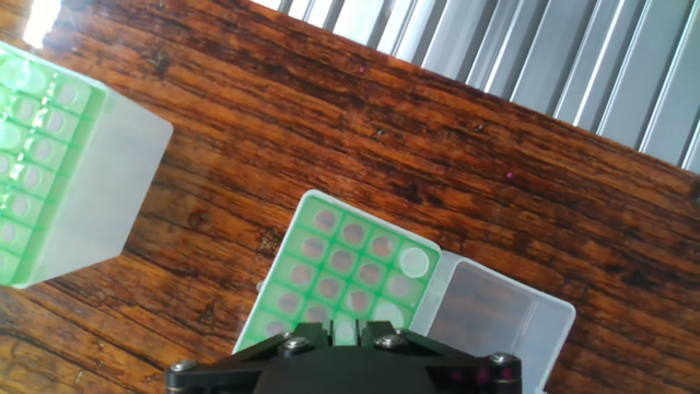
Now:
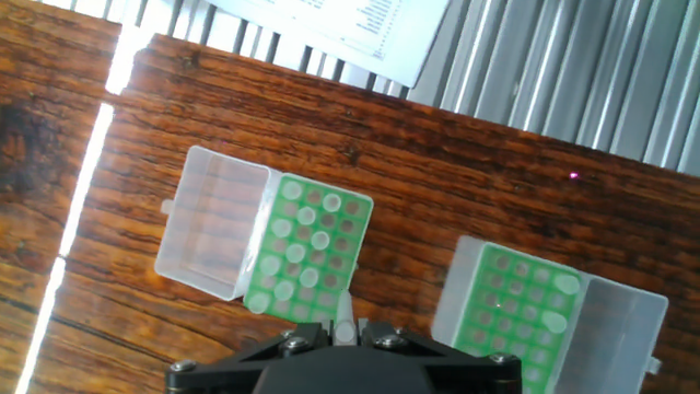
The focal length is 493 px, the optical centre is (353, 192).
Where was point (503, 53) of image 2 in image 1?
out of view
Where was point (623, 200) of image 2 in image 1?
[518, 164]
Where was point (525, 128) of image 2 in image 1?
[398, 55]
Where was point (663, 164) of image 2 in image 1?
[576, 122]
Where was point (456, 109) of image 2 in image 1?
[310, 19]
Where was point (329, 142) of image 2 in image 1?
[130, 43]
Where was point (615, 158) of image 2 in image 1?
[512, 107]
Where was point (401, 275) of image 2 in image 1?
[212, 235]
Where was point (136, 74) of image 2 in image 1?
out of view
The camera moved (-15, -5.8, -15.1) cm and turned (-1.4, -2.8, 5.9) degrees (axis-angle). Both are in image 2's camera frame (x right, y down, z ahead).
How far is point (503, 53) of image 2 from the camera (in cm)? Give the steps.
Match in image 1: out of view, so can't triangulate
Depth by eye ~ 56.6 cm
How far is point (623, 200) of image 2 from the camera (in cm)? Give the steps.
Match in image 1: (518, 164)
Lens distortion: small
Without the rotation = (518, 164) rotated by (1.4, 2.8, -5.9) degrees = (541, 133)
Shift in x = 541 - 623 = -82 px
Pixels from centre = 541 - 353 = 188 px
Depth = (focal length * move right - pixels from centre * move ahead) / shift = (493 * (-15) - 188 * (-15.1)) / (-82) = (-7395 - (-2838.8)) / (-82) = -4556.2 / (-82) = 55.6 cm
